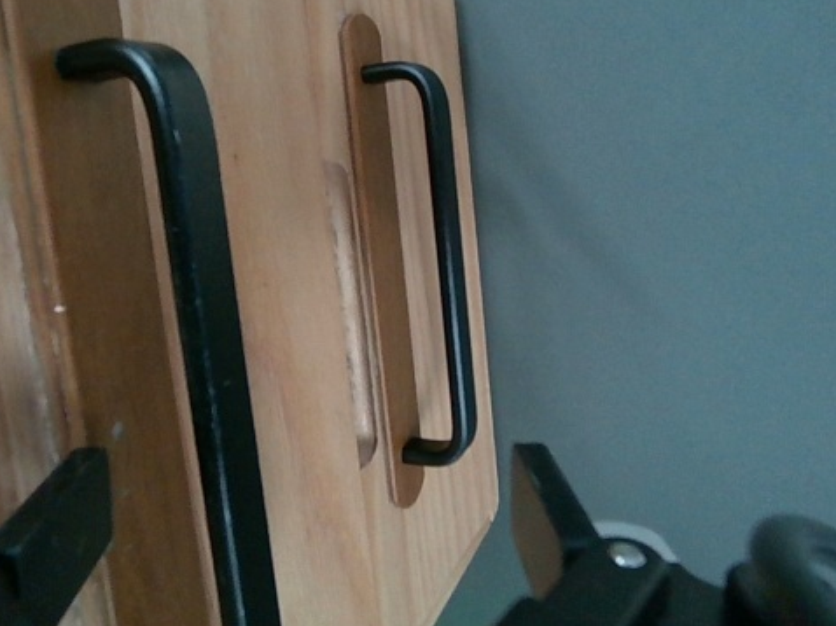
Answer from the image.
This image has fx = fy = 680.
1. Do you need to move left to be aligned with the black metal bar handle located at <422, 452>?
Nope.
2. In gripper-forward terms, how far away is the black metal bar handle located at <422, 452> from the tips, in inches?
4.9
